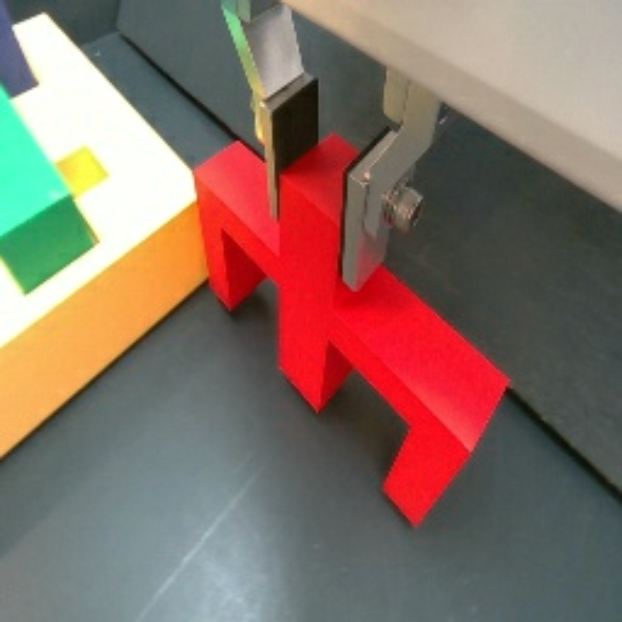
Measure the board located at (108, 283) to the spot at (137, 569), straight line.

I'd say 0.106 m.

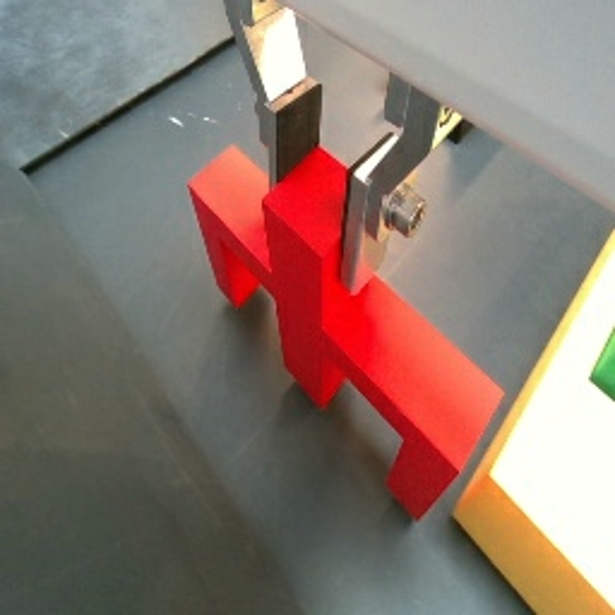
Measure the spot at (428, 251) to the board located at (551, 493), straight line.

I'd say 0.151 m.

